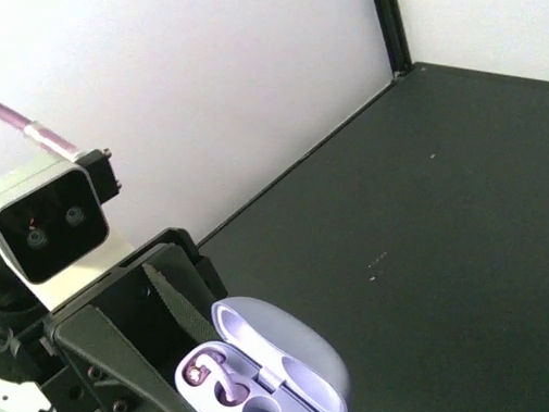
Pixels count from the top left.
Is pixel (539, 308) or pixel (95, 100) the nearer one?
pixel (539, 308)
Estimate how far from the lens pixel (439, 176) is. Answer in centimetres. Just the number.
67.6
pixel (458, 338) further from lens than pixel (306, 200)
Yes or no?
No
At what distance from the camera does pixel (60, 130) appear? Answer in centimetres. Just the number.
65.1
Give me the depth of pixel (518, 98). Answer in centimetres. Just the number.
73.2
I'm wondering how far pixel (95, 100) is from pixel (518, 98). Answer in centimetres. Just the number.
61.8
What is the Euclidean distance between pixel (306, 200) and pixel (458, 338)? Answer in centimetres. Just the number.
32.4
